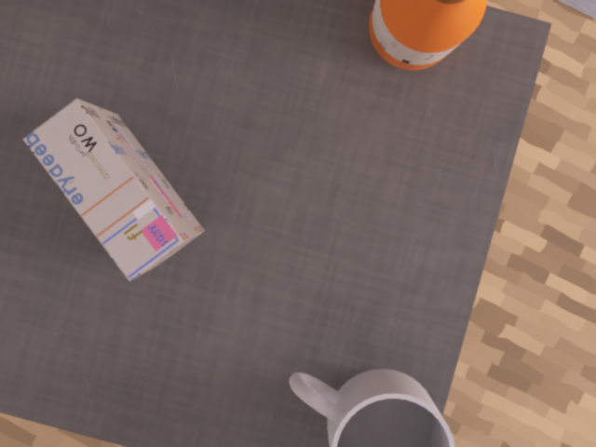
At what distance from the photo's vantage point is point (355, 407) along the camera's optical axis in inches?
30.82

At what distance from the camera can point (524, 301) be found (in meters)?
0.886

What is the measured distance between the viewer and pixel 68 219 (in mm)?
884

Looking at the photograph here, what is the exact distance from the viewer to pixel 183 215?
82.2 centimetres

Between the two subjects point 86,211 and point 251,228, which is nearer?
point 86,211

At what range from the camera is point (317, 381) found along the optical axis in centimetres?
85.7

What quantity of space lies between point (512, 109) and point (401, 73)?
7.9 cm

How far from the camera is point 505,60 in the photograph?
881mm

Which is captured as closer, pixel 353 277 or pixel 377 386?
pixel 377 386

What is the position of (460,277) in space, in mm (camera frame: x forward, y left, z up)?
(885, -111, -37)

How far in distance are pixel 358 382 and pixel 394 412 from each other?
46mm

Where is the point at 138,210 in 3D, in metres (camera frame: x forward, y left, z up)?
(0.717, 0.088, 0.007)

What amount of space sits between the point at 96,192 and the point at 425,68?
0.890ft

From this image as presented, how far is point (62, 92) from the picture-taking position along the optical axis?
881 millimetres

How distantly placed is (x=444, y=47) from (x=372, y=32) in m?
0.118

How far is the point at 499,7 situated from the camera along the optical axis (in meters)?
0.880
